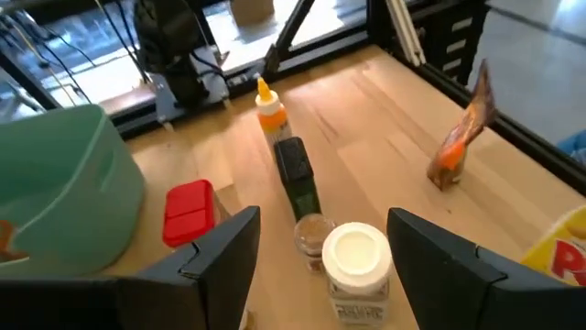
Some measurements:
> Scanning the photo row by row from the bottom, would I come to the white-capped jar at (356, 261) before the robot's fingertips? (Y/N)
Y.
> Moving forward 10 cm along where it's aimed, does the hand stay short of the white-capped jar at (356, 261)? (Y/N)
N.
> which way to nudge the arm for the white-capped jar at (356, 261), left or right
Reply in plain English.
Horizontally, the white-capped jar at (356, 261) is offset from the gripper to the right.
